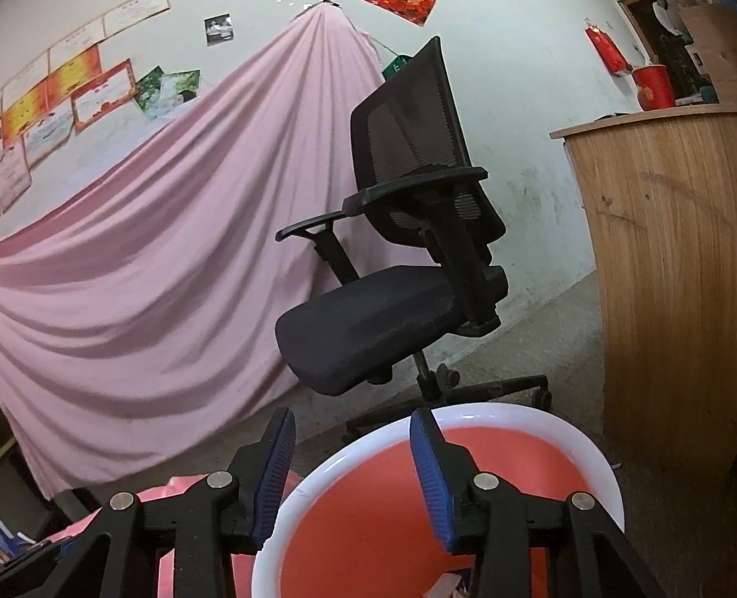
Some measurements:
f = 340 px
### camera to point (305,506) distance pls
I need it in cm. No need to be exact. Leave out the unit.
26

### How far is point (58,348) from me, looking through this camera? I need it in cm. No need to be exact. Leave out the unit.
76

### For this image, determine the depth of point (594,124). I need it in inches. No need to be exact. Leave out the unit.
16

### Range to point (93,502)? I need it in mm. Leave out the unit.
869

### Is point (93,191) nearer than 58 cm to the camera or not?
no

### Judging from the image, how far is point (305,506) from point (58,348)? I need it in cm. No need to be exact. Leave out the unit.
110

